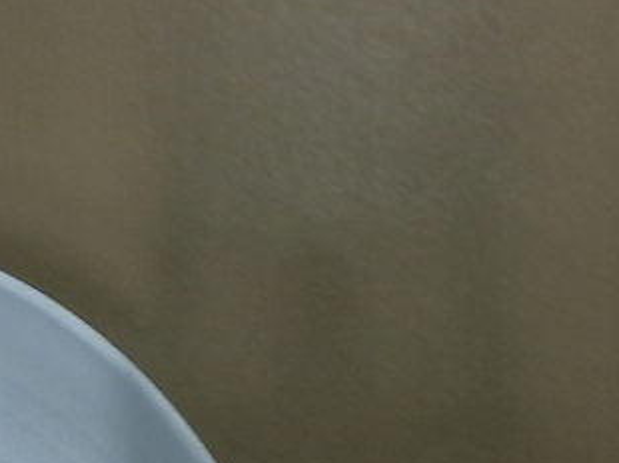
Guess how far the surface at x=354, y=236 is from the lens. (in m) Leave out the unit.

0.210

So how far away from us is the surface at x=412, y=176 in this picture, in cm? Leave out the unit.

21.6

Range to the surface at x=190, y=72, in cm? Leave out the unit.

22.3

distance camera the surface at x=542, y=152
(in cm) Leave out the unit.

21.8

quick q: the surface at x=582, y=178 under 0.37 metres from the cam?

yes

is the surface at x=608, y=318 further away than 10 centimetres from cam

yes

